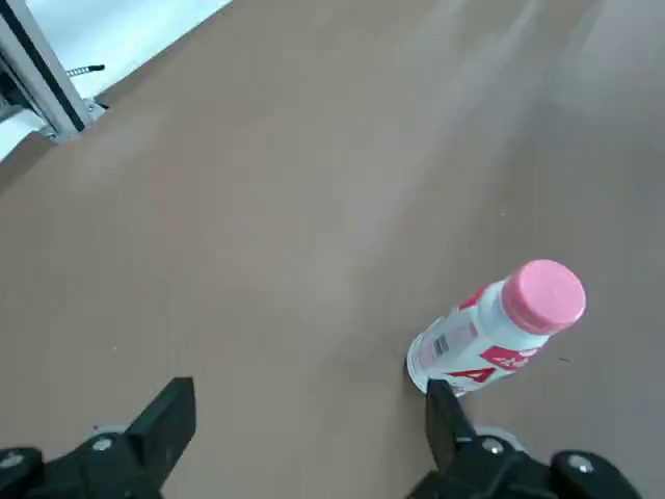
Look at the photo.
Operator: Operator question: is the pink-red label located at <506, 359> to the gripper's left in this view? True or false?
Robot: False.
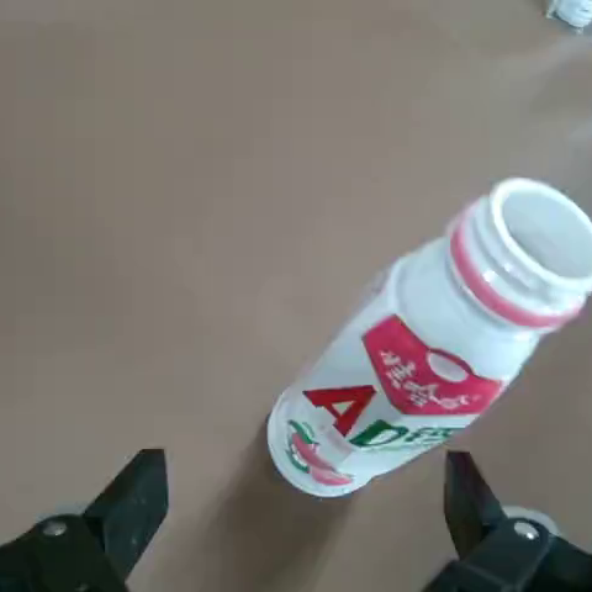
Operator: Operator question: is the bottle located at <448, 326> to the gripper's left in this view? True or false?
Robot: False.
